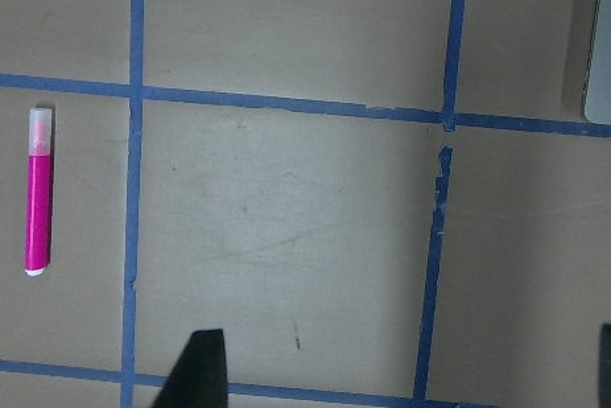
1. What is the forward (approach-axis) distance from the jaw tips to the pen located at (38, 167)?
Along the tool axis, the pen located at (38, 167) sits beyond the tool tip by 314 mm.
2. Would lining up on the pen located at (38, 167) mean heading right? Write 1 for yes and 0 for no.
0
